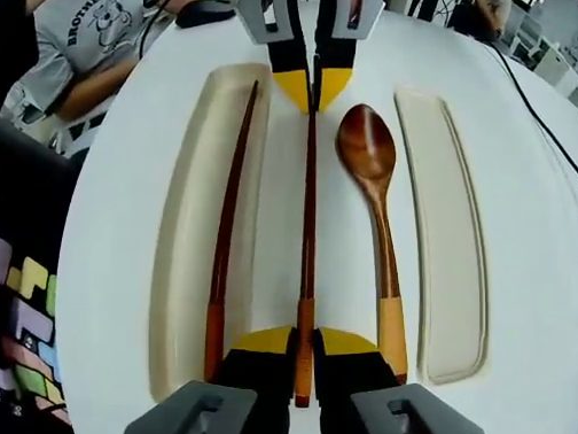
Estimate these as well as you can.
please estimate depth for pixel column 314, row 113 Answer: Pixel column 314, row 113 has a depth from the camera of 16.8 cm.
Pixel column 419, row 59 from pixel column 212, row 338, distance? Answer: The real-world distance between pixel column 419, row 59 and pixel column 212, row 338 is approximately 33.6 cm.
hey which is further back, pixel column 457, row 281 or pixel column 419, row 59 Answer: Measured from the camera, the farther of pixel column 457, row 281 and pixel column 419, row 59 is pixel column 419, row 59.
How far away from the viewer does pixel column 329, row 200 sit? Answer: From the lens, pixel column 329, row 200 is about 14.6 cm away.
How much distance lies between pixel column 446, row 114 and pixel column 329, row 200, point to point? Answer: The actual distance between pixel column 446, row 114 and pixel column 329, row 200 is close to 15.3 cm.
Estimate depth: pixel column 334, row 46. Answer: The camera's distance to pixel column 334, row 46 comes out to 11.8 cm.
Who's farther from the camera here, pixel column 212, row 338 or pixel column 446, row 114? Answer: From the camera's viewpoint, the farther of pixel column 212, row 338 and pixel column 446, row 114 is pixel column 446, row 114.
